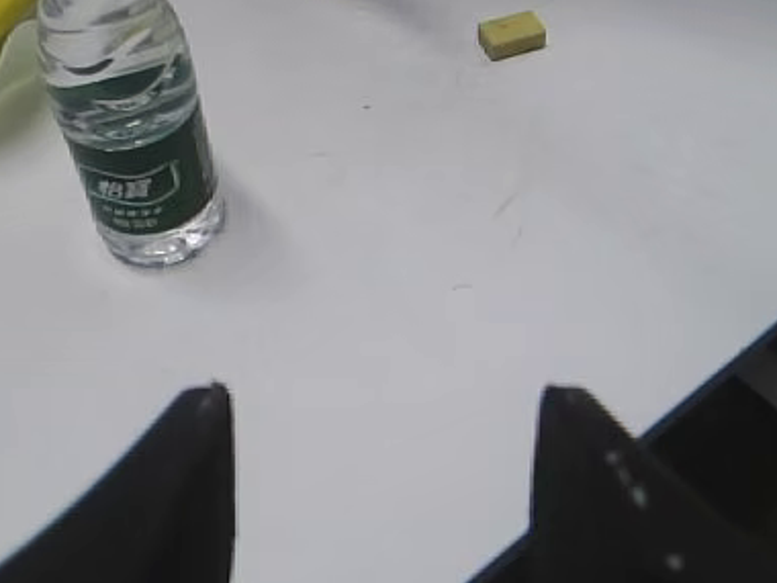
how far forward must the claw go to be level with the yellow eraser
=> 42.8 cm
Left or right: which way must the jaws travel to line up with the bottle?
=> Left
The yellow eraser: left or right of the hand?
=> Right
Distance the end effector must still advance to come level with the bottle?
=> 26.0 cm
